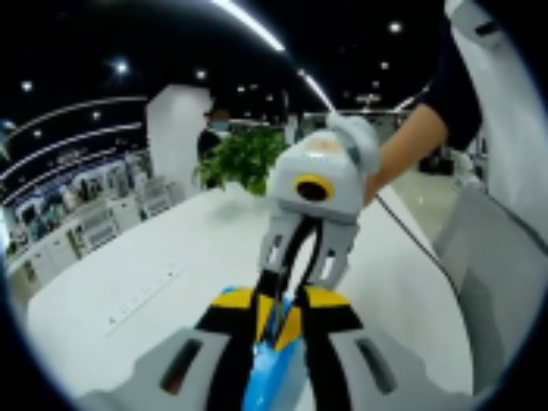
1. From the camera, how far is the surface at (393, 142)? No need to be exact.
7 inches
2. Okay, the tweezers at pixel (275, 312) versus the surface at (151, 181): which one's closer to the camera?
the tweezers at pixel (275, 312)
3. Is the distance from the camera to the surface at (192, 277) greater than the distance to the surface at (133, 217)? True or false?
false
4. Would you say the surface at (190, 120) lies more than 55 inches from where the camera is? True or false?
true
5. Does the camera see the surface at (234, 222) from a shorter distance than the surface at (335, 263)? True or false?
false
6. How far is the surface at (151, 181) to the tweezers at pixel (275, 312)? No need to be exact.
115 inches
